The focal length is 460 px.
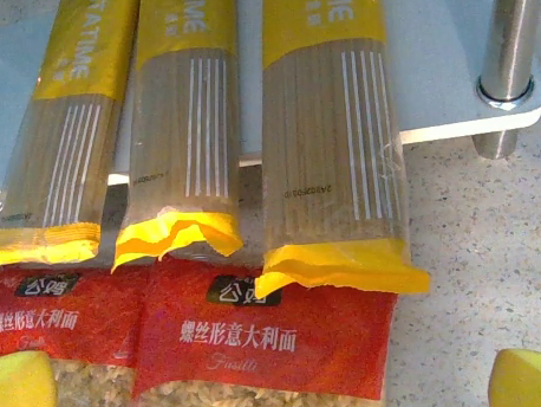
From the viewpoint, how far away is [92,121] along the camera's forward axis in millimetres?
332

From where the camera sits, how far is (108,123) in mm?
332

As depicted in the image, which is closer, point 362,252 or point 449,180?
point 362,252

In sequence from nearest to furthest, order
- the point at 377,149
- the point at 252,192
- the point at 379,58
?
the point at 377,149, the point at 379,58, the point at 252,192

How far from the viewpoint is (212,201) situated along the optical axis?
27.1cm

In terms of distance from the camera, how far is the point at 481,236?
304mm

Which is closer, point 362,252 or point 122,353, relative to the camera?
point 362,252

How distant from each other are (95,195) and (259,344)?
5.85 inches

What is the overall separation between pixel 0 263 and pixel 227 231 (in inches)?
6.57

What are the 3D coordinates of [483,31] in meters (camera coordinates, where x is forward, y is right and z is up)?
(0.286, 0.132, 0.107)

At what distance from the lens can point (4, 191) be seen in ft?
1.110

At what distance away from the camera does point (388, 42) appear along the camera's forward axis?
303mm

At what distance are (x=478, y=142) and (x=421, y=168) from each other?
42 mm

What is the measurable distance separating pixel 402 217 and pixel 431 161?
0.118 metres

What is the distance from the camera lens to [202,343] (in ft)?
0.927

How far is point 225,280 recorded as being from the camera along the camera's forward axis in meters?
0.304

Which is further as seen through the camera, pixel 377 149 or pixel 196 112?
pixel 196 112

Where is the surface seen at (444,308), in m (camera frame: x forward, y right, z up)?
(0.293, 0.110, -0.066)

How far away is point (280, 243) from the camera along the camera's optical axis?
244 mm

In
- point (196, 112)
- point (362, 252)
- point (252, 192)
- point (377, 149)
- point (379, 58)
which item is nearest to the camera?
point (362, 252)

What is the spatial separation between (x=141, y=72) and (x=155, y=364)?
20.4cm

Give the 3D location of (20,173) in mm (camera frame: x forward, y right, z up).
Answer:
(335, -184, 22)

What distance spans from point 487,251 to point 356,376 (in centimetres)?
12.1
